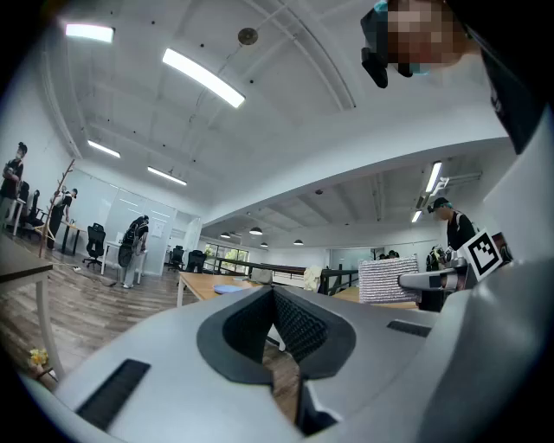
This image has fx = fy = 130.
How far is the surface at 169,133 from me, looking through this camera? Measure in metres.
Approximately 2.430 m
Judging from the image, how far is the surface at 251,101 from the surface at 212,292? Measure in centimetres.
Approximately 296.3 cm
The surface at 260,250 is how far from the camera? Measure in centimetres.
Approximately 658.4 cm
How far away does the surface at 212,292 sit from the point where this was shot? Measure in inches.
Approximately 32.9 in
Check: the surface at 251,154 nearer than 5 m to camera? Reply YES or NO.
YES
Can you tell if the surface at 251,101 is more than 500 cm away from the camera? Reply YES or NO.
NO
